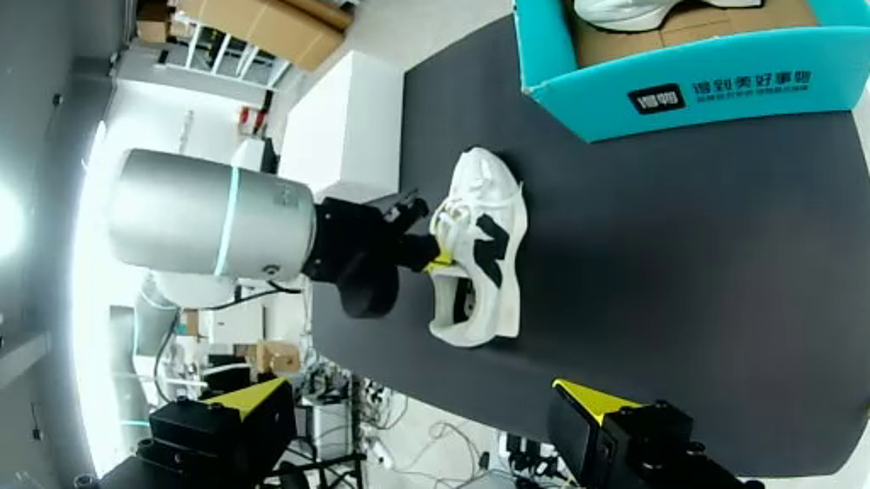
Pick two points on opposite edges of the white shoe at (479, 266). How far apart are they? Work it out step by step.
Physical size ≈ 27.5 cm
Edge pixels: (479, 148), (479, 343)
Apparent size = 343 − 148 = 195 px
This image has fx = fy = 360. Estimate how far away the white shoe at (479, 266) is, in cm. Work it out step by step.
Distance from the camera = focal length × physical size ÷ apparent size = 360 × 27.5 ÷ 195 = 50.8 cm
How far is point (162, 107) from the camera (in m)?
3.629
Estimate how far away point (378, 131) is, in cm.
69.8
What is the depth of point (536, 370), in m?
0.464
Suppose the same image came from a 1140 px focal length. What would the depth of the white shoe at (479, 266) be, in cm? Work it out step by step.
Distance from the camera = focal length × physical size ÷ apparent size = 1140 × 27.5 ÷ 195 = 160.8 cm
